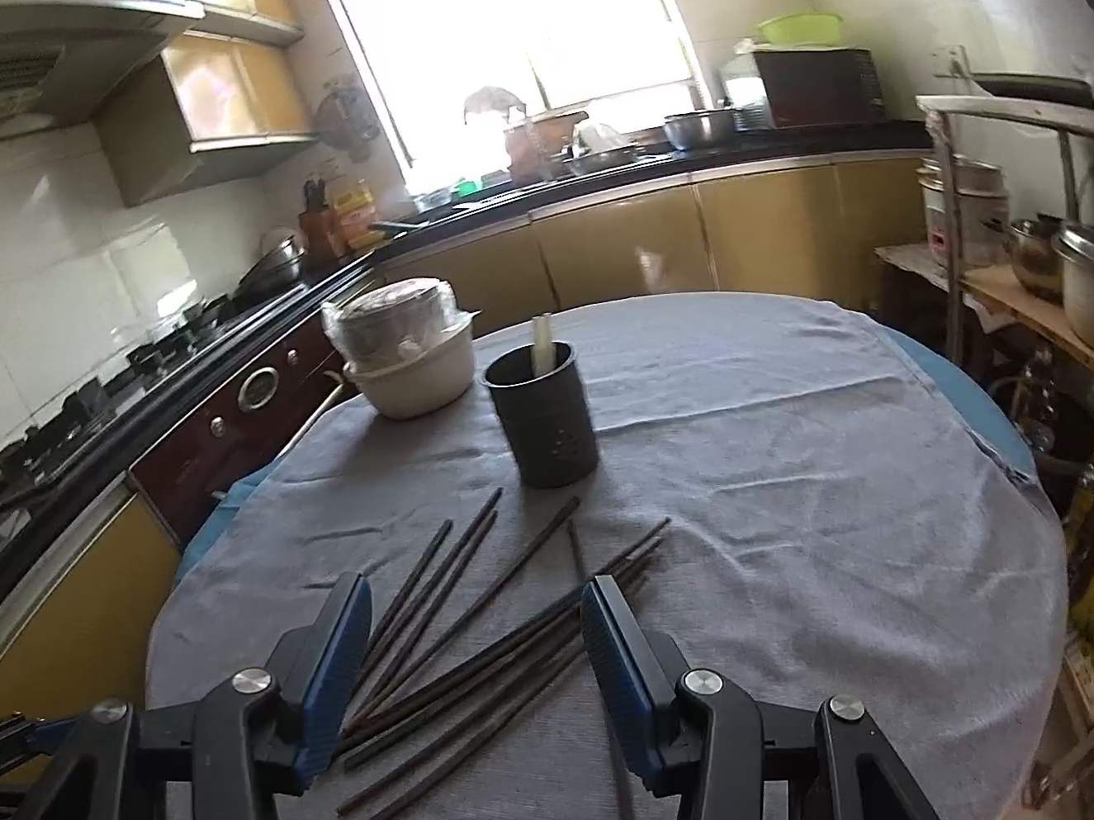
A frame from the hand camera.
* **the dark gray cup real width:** 7.0 centimetres
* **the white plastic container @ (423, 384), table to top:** 7.8 centimetres
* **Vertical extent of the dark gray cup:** 9.8 centimetres
